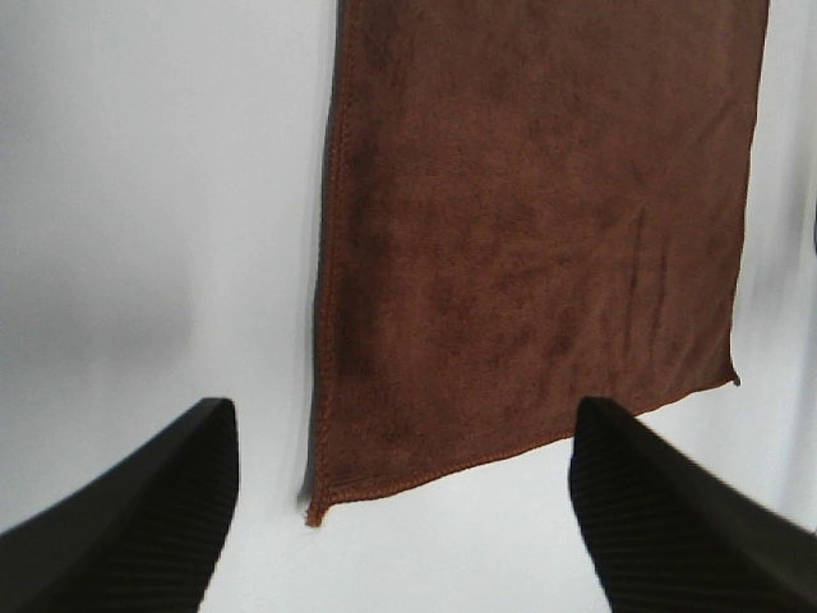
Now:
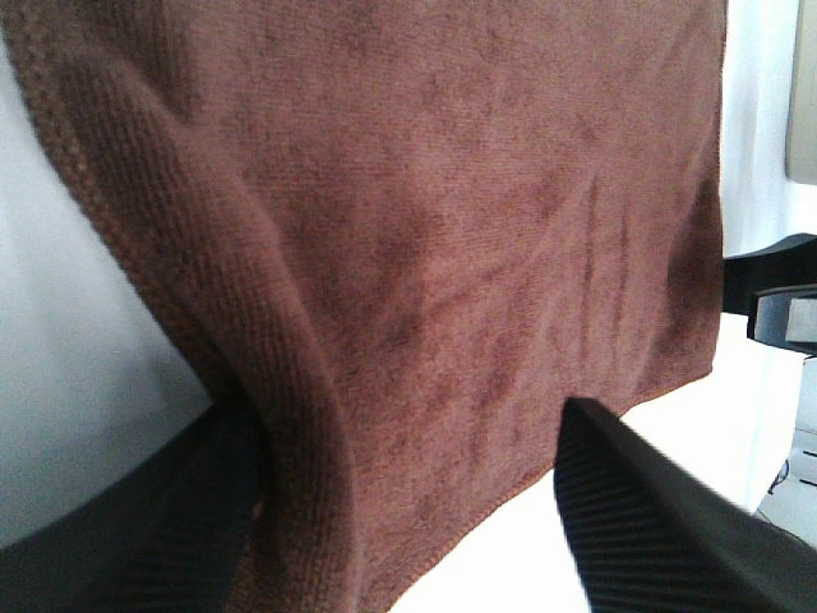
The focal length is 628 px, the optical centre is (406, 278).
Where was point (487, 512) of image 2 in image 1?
[546, 440]
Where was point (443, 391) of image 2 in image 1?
[524, 334]
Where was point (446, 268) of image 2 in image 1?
[534, 247]
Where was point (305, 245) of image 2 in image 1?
[456, 208]
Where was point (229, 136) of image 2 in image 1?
[427, 134]
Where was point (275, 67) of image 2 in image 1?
[453, 100]
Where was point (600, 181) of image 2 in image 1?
[646, 214]
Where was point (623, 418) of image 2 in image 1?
[656, 413]
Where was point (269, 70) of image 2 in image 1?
[450, 101]
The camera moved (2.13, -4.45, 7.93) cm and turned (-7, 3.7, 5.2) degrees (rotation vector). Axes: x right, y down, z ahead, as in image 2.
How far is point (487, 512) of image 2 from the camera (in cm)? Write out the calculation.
In image 1: (546, 440)
Lens distortion: small
With the camera's turn undone = (546, 440) rotated by (7, -3.7, -5.2) degrees = (512, 348)
Disparity in y = 348 - 512 = -164 px
Pixels from centre = 348 - 278 = 70 px
Depth = (focal length * move down - pixels from centre * move ahead) / disparity = (628 * (-4.45) - 70 * 7.93) / (-164) = (-2794.6 - 555.1) / (-164) = -3349.7 / (-164) = 20.4 cm
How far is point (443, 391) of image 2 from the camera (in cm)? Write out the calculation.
In image 1: (524, 334)
Lens distortion: small
With the camera's turn undone = (524, 334) rotated by (7, -3.7, -5.2) degrees = (483, 248)
Disparity in y = 248 - 391 = -143 px
Pixels from centre = 248 - 278 = -30 px
Depth = (focal length * move down - pixels from centre * move ahead) / disparity = (628 * (-4.45) - (-30) * 7.93) / (-143) = (-2794.6 - (-237.9)) / (-143) = -2556.7 / (-143) = 17.9 cm
